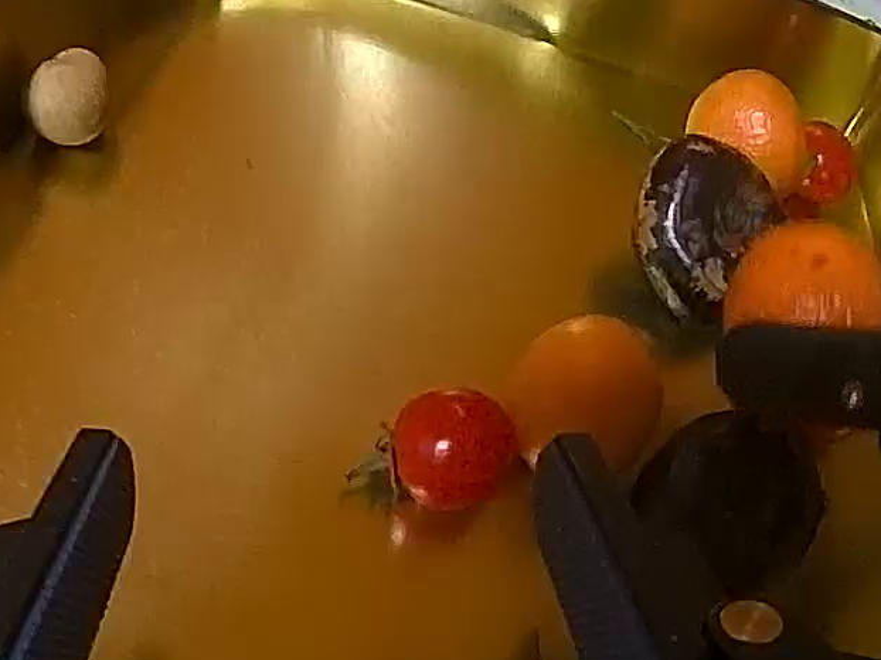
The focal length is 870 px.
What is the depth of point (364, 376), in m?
0.207
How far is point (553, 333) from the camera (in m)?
0.187
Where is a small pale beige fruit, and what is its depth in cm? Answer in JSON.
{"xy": [72, 82], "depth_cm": 22.8}
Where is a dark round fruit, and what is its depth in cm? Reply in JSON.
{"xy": [703, 204], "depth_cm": 21.0}
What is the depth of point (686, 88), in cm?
29.8
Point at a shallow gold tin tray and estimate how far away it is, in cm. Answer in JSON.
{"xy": [388, 95], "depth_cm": 27.5}
